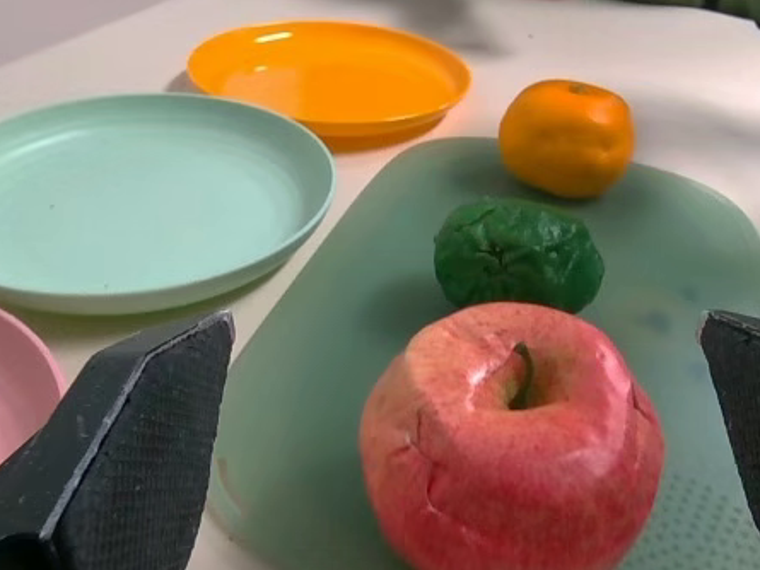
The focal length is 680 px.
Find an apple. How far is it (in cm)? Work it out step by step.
Location: (511, 453)
Edges: (397, 359), (627, 548)
Size in the image = √((627 − 397)² + (548 − 359)²) = 298 px
True size ≈ 7.1 cm
Distance from the camera = focal length × true size ÷ size in the image = 680 × 7.1 ÷ 298 = 16.2 cm
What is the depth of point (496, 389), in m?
0.168
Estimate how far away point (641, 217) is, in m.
0.366
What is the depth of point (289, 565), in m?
0.191
